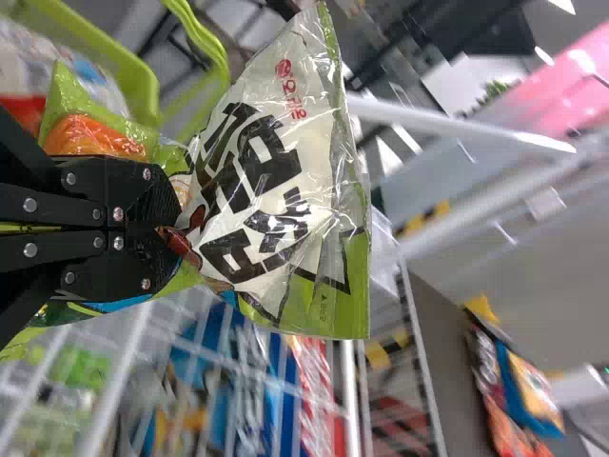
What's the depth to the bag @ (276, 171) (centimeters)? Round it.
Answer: ~15 cm.
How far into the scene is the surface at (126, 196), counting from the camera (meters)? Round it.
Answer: ~0.13 m.
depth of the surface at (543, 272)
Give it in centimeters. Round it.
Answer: ~140 cm.
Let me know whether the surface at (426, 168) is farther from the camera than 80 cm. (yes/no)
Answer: Yes.
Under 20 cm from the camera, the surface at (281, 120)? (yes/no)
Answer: Yes.
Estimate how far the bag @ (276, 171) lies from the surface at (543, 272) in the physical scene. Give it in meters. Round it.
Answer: ~1.54 m.
